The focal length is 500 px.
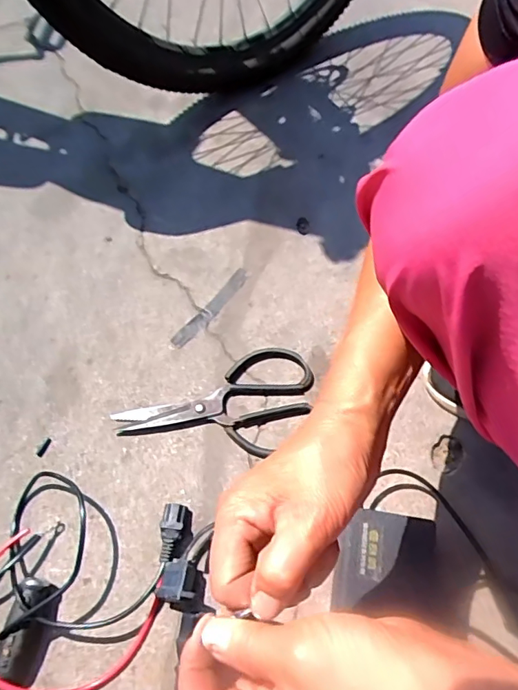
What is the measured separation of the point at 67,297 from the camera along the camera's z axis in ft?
2.064

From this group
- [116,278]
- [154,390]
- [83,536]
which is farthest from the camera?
[116,278]

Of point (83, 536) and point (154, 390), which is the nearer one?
point (83, 536)

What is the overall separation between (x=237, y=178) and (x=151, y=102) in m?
0.203

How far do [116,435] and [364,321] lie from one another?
34.2cm

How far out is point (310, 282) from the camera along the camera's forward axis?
620 mm

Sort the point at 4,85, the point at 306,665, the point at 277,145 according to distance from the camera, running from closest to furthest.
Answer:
1. the point at 306,665
2. the point at 277,145
3. the point at 4,85

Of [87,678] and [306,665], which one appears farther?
[87,678]

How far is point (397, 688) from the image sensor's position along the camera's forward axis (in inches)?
7.88

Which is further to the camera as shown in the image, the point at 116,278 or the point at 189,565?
the point at 116,278

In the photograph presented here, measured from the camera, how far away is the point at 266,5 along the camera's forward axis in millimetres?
943

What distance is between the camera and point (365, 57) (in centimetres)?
77.0

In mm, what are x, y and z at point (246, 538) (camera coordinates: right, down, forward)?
(-6, 99, 257)

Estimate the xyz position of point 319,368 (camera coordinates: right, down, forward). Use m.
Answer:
(0.069, 0.027, 0.573)

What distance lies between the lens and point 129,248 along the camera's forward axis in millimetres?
658

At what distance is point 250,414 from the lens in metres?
0.547

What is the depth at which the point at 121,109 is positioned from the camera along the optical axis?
772 millimetres

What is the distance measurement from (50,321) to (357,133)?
1.621ft

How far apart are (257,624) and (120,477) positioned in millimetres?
325

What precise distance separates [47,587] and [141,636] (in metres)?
0.098

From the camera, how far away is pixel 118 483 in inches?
20.75

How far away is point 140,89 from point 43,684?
728 mm

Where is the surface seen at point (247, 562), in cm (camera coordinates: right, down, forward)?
(-0.6, 11.0, 25.3)
